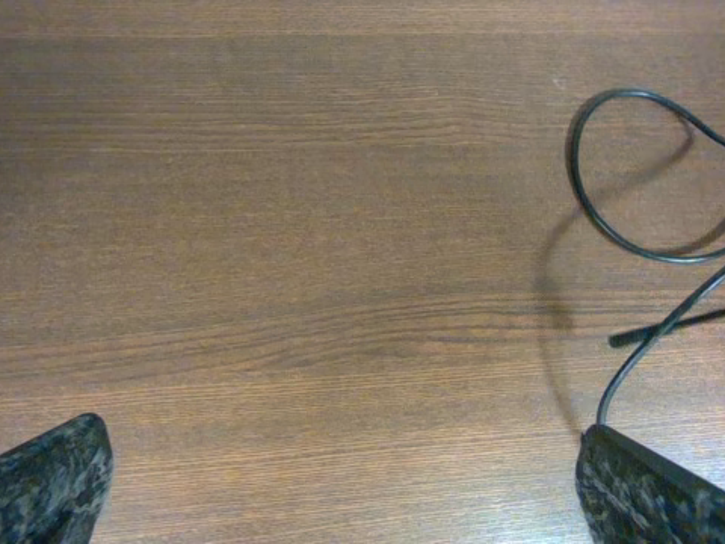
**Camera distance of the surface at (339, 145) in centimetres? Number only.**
40

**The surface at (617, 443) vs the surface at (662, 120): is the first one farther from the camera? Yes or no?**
no

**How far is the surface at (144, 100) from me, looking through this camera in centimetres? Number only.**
39

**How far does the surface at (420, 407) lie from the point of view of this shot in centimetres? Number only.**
36

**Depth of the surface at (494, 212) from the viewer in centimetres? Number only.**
40

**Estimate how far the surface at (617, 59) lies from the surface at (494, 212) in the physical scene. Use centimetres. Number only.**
20

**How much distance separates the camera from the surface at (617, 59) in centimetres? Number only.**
45

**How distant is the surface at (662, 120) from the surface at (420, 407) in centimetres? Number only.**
33

